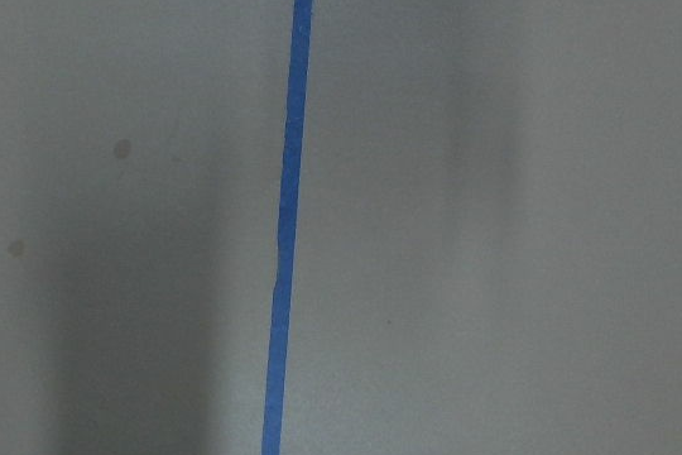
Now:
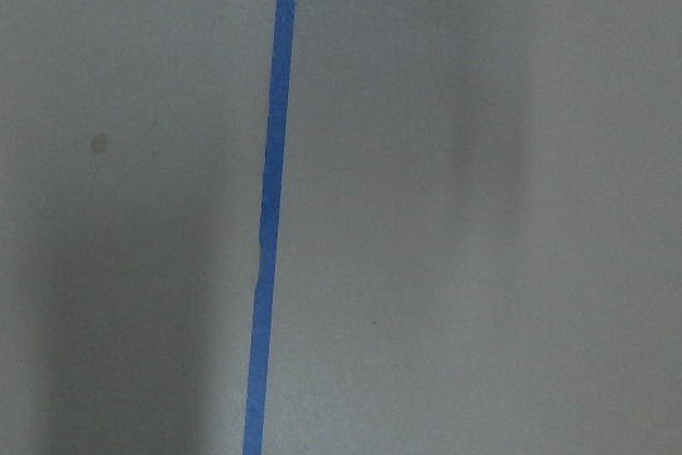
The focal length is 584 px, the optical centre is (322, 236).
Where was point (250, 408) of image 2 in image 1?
[269, 406]
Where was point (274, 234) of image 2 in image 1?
[292, 236]
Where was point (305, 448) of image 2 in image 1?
[322, 444]
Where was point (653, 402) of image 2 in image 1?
[662, 398]
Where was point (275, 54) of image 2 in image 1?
[293, 62]
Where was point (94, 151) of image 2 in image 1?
[117, 156]
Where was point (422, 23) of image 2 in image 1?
[434, 31]
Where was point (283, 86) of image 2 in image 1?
[300, 93]
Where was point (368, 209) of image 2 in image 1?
[382, 211]
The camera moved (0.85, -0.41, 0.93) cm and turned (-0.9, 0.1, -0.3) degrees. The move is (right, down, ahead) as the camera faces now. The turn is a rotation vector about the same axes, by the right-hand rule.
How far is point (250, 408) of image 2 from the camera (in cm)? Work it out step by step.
Same point in image 1: (269, 406)
Lens distortion: small
Without the rotation = (269, 406) rotated by (0.9, -0.1, 0.3) degrees = (267, 396)
Parallax in x = 267 - 250 = 17 px
Pixels from centre = 267 - 322 = -55 px
Depth = (focal length · move right - pixels from centre · move ahead) / parallax = (584 · 0.85 - (-55) · 0.93) / 17 = (496.4 - (-51.15)) / 17 = 547.55 / 17 = 32.2 cm
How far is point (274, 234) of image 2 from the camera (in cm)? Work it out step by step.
Same point in image 1: (292, 236)
Lens distortion: small
Without the rotation = (292, 236) rotated by (0.9, -0.1, 0.3) degrees = (291, 227)
Parallax in x = 291 - 274 = 17 px
Pixels from centre = 291 - 322 = -31 px
Depth = (focal length · move right - pixels from centre · move ahead) / parallax = (584 · 0.85 - (-31) · 0.93) / 17 = (496.4 - (-28.83)) / 17 = 525.23 / 17 = 30.9 cm
